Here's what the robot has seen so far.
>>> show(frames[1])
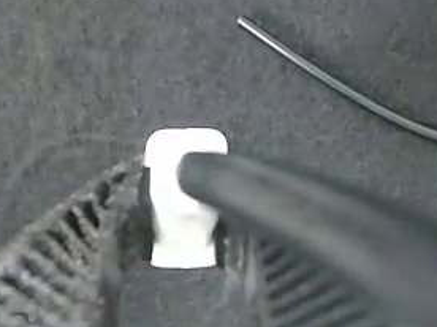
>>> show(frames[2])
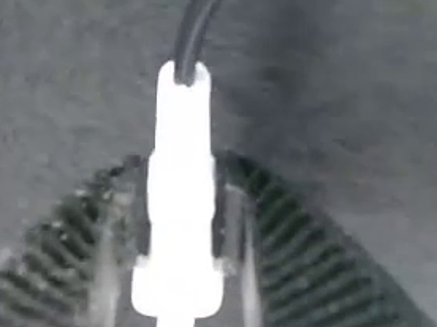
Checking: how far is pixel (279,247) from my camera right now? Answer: ~105 millimetres
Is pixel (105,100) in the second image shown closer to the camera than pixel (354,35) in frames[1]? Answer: yes
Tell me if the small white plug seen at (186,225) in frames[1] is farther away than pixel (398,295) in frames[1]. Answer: yes
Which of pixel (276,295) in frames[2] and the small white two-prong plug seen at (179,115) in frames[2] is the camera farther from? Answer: the small white two-prong plug seen at (179,115) in frames[2]
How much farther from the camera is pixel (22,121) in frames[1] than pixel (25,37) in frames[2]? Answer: 80 millimetres
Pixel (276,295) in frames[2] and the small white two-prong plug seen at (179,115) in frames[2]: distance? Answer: ~37 millimetres
